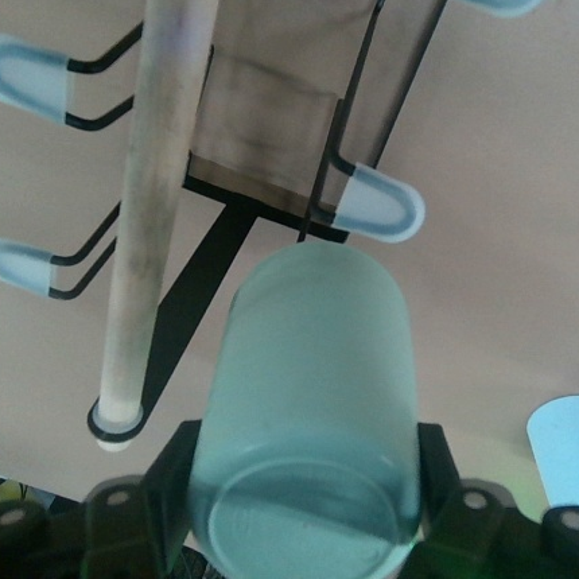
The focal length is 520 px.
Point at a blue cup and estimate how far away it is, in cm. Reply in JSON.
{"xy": [306, 488], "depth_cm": 11.6}
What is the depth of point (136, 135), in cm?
11.9
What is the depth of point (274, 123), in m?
0.301
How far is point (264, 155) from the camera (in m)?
0.314
